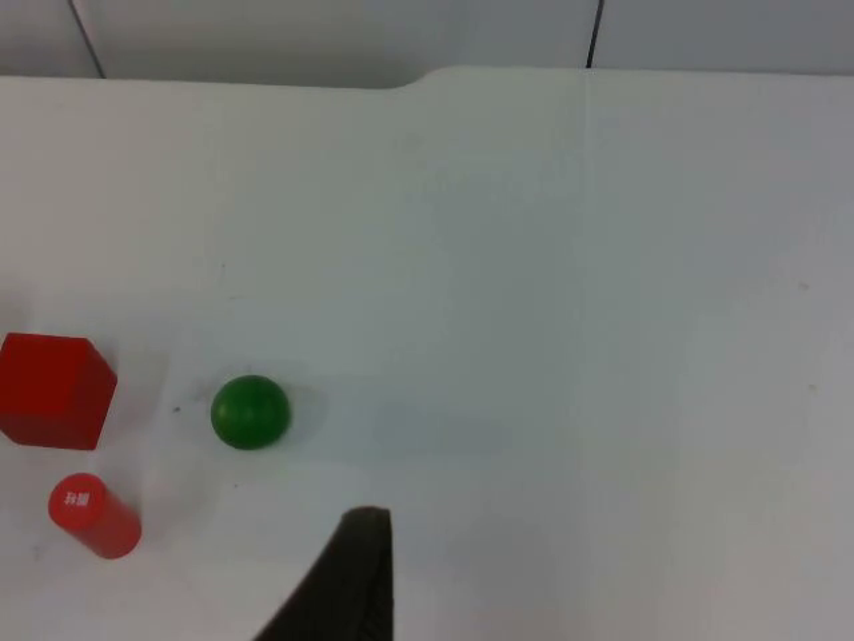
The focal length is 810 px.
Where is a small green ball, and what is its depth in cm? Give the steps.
Position in the image: (250, 413)
Edge pixels: (210, 413), (291, 413)
Size in pixels = 291 - 210 = 81 px
Real size ≈ 4.5 cm
Depth = focal length * real size / size in pixels = 810 * 4.5 / 81 = 45.0 cm
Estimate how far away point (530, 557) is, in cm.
44.8
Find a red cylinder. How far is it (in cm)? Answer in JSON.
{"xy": [94, 516], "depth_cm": 40.1}
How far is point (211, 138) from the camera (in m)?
0.611
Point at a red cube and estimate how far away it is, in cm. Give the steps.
Position in the image: (54, 390)
Edge pixels: (52, 446), (60, 337)
Size in pixels = sqrt((60 - 52)^2 + (446 - 337)^2) = 109 px
Real size ≈ 6.5 cm
Depth = focal length * real size / size in pixels = 810 * 6.5 / 109 = 48.3 cm
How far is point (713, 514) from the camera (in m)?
0.460
